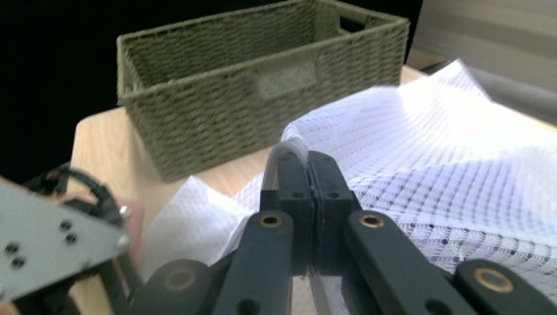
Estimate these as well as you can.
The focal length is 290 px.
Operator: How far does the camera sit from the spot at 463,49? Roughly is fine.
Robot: 134 centimetres
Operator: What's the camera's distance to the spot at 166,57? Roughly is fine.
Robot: 51 centimetres
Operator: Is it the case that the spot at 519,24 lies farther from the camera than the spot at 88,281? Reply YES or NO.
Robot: YES
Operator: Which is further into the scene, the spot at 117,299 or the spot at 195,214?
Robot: the spot at 195,214
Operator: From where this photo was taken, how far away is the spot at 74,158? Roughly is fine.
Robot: 42 centimetres
